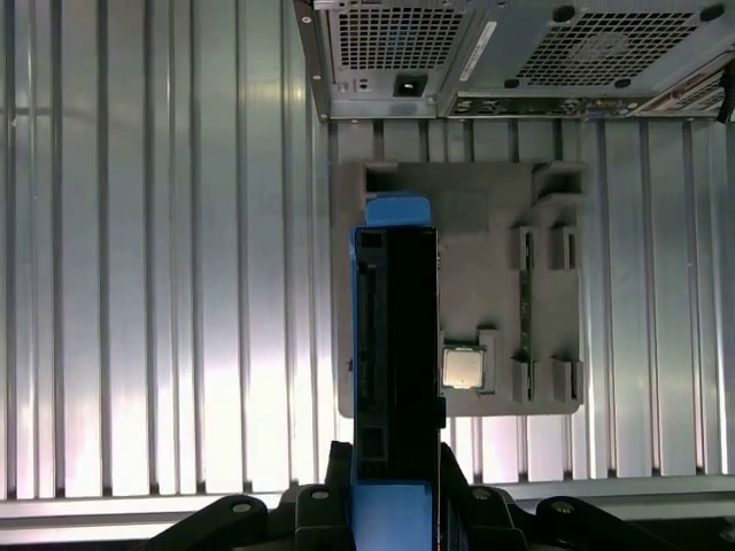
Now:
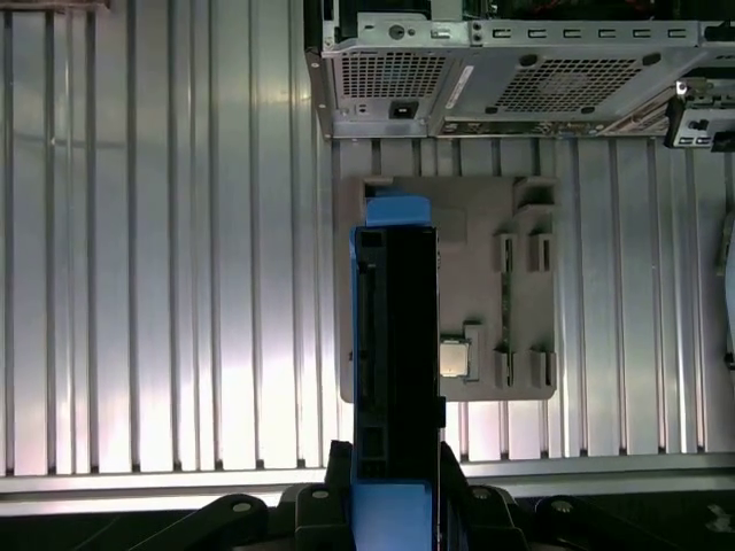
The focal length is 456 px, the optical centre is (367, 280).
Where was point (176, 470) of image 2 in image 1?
[153, 493]
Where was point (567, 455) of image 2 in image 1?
[594, 476]
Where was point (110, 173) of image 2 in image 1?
[79, 159]
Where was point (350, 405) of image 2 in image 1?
[350, 418]
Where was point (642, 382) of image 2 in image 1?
[677, 394]
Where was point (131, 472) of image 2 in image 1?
[102, 496]
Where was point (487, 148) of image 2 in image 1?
[503, 131]
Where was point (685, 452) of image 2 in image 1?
[725, 473]
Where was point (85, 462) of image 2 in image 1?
[49, 485]
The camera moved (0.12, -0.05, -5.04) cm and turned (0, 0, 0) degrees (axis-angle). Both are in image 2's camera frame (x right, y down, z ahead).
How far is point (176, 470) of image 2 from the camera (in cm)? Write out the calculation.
Same point in image 1: (153, 493)
Lens distortion: small
With the camera's turn undone = (153, 493) rotated by (0, 0, 0) degrees = (153, 493)
Disparity in x = 153 - 176 = -23 px
Pixels from centre = 153 - 367 = -214 px
Depth = (focal length * move right - pixels from centre * move ahead) / disparity = (456 * 0.12 - (-214) * (-5.04)) / (-23) = (54.72 - 1078.56) / (-23) = -1023.84 / (-23) = 44.5 cm
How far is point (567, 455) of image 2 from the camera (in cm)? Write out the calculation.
Same point in image 1: (594, 476)
Lens distortion: small
With the camera's turn undone = (594, 476) rotated by (0, 0, 0) degrees = (594, 476)
Disparity in x = 594 - 567 = 27 px
Pixels from centre = 594 - 367 = 227 px
Depth = (focal length * move right - pixels from centre * move ahead) / disparity = (456 * 0.12 - 227 * (-5.04)) / 27 = (54.72 - (-1144.08)) / 27 = 1198.8 / 27 = 44.4 cm
